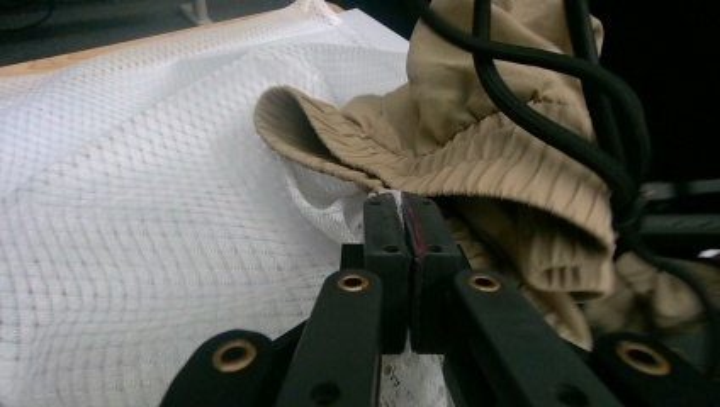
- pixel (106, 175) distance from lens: 0.23 m
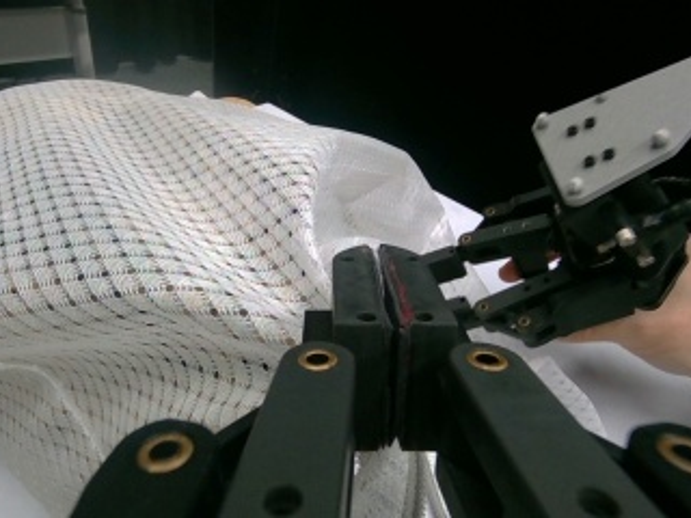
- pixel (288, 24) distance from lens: 1.29 m
